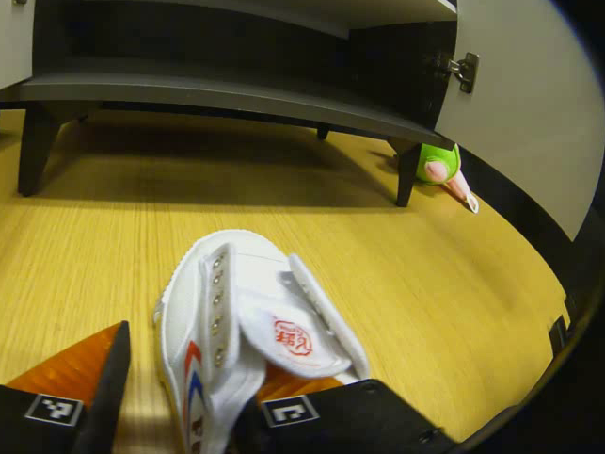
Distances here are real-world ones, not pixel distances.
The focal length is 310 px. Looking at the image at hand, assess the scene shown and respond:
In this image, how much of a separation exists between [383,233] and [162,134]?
339mm

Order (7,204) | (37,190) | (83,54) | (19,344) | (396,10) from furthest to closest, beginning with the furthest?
(396,10) > (83,54) > (37,190) > (7,204) > (19,344)

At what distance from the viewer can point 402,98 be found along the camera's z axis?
15.41 inches

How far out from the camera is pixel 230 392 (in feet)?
0.315

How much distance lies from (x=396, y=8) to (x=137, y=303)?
0.485 m

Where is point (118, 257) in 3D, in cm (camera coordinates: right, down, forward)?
(-13.1, 2.8, 18.7)

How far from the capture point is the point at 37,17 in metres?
0.104

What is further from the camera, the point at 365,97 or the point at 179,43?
the point at 365,97

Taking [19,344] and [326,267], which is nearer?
[19,344]

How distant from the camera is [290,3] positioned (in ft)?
1.127

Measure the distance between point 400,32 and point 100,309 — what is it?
1.730ft

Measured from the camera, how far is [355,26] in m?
0.426

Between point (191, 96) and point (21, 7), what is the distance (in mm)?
153

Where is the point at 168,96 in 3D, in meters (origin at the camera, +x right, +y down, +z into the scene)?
(-0.086, -0.103, 0.173)

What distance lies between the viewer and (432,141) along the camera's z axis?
1.104ft

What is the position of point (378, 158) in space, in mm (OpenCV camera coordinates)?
(161, -144, 580)

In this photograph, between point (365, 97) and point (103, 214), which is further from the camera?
point (365, 97)

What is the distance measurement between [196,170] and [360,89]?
332 mm

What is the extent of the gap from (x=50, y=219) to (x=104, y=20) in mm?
347

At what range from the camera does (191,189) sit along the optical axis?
0.290 metres

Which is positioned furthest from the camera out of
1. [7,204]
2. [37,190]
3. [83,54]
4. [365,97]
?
[365,97]

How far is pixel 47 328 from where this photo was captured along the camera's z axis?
0.120 meters

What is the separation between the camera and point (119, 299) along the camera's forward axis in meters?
0.161
